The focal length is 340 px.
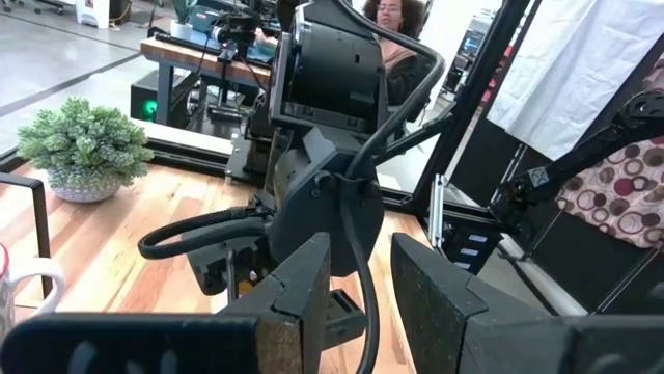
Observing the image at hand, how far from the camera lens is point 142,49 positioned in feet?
5.035

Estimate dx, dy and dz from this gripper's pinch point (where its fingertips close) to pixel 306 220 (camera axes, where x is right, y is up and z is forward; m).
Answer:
(-0.025, 0.003, 0.067)

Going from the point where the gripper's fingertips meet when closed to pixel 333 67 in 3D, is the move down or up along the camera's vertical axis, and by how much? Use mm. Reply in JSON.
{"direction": "up", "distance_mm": 97}

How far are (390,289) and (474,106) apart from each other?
0.389m

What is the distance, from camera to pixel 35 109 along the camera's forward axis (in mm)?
2489

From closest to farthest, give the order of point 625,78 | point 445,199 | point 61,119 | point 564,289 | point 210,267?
point 210,267
point 61,119
point 445,199
point 625,78
point 564,289

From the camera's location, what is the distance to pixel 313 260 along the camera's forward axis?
8.3 cm

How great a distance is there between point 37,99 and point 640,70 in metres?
4.188

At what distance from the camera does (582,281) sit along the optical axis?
2217 mm

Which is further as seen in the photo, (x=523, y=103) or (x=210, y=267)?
(x=523, y=103)

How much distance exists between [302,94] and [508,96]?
3171 mm

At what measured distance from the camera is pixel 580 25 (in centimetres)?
231.7

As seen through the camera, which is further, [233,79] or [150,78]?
[150,78]

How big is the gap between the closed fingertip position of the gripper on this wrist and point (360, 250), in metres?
0.075

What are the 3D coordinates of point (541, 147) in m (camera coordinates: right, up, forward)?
(1.583, 0.327, 2.553)

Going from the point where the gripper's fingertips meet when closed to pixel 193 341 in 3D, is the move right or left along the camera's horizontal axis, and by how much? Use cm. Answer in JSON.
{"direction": "left", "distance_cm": 2.5}

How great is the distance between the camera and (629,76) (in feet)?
6.584

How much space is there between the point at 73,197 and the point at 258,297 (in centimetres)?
54.0

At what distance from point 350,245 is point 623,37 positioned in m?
2.763

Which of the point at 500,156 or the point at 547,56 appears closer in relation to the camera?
the point at 547,56

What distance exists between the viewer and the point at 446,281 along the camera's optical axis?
0.237 feet

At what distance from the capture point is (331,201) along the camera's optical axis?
0.579 ft

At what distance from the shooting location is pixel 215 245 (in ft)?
0.754

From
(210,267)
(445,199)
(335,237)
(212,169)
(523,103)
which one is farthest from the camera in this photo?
(523,103)

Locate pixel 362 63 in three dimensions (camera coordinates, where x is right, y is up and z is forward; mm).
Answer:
(19, 82, 220)

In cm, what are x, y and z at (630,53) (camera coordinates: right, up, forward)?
(179.0, 82.3, 201.1)

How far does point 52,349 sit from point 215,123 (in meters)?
2.886
